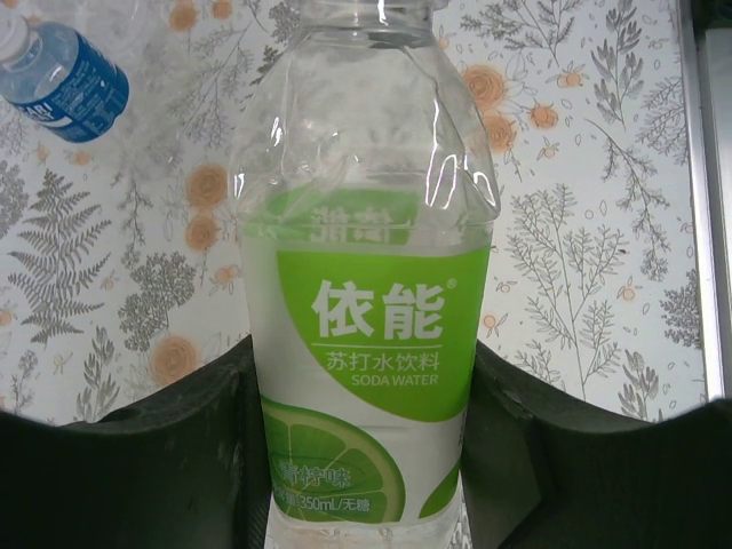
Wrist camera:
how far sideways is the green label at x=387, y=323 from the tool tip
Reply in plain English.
The arm's lateral step to align the jaws with the green label at x=387, y=323 is 0.4 cm to the right.
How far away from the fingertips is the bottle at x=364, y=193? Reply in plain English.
The bottle at x=364, y=193 lies roughly 7.3 cm from the fingertips.
